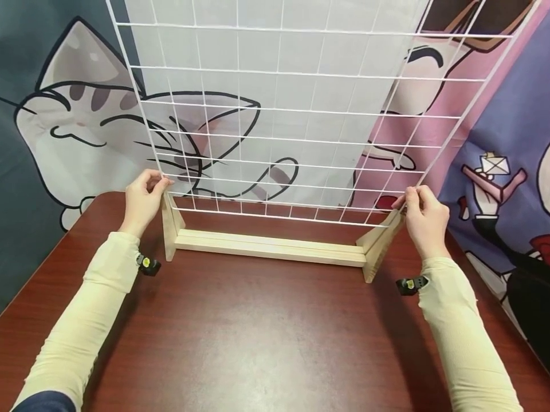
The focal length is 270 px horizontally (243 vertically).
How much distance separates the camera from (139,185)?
1.457 ft

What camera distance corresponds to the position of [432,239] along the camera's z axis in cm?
45.4

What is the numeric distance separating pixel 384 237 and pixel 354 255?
100 mm

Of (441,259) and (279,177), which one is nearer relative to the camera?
(441,259)

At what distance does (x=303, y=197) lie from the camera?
0.756m

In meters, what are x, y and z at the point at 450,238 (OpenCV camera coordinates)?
(0.463, 0.095, 0.759)

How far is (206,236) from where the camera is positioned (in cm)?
62.5

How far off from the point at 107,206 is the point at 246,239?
1.424ft

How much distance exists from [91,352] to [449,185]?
0.826 meters

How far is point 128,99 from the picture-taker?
0.559 m

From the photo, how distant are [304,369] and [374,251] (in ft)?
0.957

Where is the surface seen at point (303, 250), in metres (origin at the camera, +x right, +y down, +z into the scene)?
(0.067, 0.117, 0.637)

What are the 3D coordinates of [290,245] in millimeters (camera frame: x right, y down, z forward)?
(35, 103, 639)

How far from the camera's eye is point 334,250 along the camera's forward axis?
0.644 metres

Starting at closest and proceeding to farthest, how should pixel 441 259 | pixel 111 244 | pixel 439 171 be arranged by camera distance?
pixel 111 244 < pixel 441 259 < pixel 439 171

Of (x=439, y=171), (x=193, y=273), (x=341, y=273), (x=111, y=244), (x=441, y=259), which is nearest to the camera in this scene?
(x=111, y=244)

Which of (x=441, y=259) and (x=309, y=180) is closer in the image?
(x=441, y=259)

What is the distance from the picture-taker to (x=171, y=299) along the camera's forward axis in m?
0.518

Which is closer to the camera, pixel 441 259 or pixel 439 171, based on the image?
pixel 441 259

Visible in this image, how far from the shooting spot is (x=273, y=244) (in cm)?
63.4

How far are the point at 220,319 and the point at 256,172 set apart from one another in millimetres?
403

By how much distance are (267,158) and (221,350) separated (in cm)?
46.6

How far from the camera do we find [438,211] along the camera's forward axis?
457 millimetres
